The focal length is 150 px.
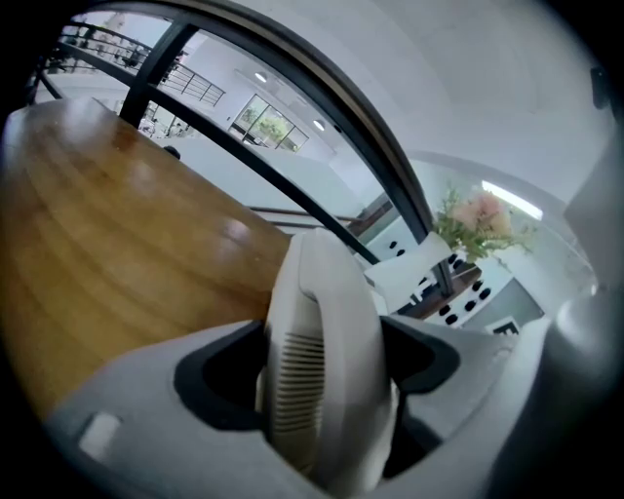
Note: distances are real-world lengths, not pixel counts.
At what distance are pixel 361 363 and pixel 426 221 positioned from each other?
57.4cm

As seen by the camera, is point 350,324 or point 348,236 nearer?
point 350,324

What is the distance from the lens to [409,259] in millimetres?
258

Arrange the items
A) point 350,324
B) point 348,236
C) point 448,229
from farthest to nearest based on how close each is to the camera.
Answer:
point 348,236 → point 448,229 → point 350,324

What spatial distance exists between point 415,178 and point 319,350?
50.1cm

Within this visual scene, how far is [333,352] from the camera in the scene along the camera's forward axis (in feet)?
0.229

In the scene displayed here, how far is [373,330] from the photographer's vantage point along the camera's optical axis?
0.082 m

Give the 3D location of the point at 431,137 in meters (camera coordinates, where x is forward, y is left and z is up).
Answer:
(1.615, -1.782, 1.737)

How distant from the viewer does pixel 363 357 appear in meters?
0.069

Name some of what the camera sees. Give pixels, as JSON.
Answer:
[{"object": "handset", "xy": [321, 370]}]

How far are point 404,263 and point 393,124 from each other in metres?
3.764

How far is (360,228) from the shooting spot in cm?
221.6

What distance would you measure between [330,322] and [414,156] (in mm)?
3251

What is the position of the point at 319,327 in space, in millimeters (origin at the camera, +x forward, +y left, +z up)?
(94, -2, -55)

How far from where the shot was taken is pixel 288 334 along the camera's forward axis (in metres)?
0.084

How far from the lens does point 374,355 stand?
2.87 inches

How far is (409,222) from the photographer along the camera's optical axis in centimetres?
49.2

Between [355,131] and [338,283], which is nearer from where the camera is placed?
[338,283]
